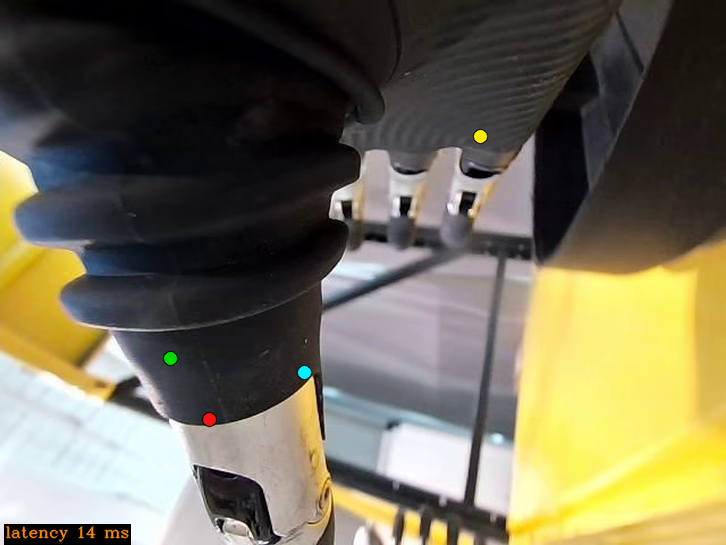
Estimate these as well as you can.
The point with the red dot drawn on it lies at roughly 8.0 cm from the camera.
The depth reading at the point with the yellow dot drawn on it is 9.4 cm.
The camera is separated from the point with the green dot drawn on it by 7.2 cm.
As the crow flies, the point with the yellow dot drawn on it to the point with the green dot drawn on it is 9.5 cm.
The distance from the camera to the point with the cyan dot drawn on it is 8.5 cm.
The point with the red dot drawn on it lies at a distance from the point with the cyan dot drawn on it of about 2.4 cm.
